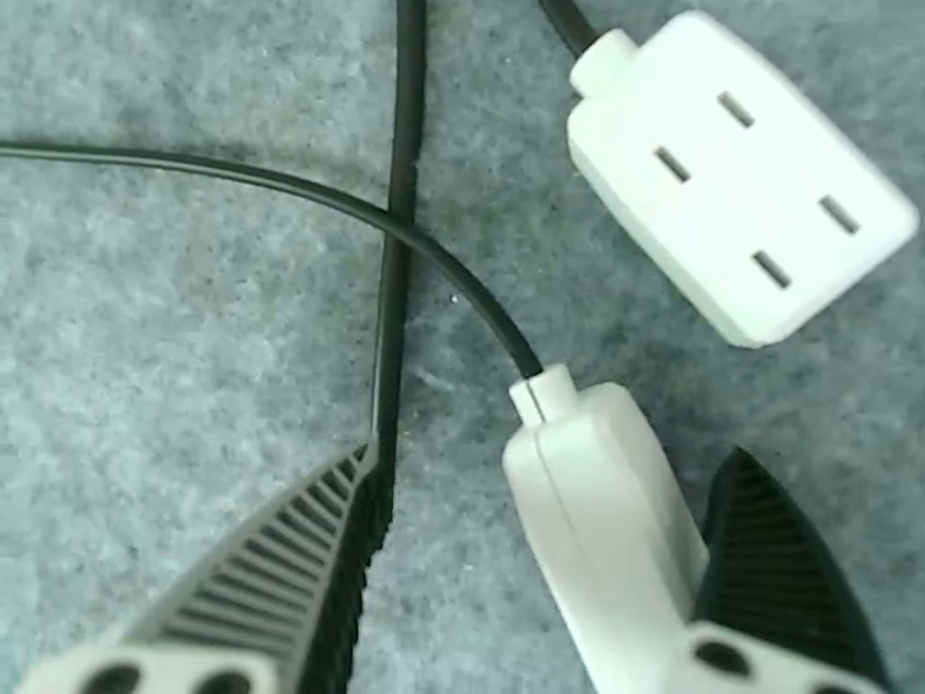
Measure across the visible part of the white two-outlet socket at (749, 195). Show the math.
Real size ≈ 5.6 cm
Edges: (604, 34), (840, 296)
Size in pixels = sqrt((840 - 604)^2 + (296 - 34)^2) = 353 px
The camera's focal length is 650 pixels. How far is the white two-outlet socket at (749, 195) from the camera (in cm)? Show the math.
Distance = focal length * real size / size in pixels = 650 * 5.6 / 353 = 10.3 cm
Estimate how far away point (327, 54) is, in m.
0.13
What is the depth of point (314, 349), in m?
0.14
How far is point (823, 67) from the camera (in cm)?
11.4
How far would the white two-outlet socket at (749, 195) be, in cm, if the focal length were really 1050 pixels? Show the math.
Distance = focal length * real size / size in pixels = 1050 * 5.6 / 353 = 16.7 cm
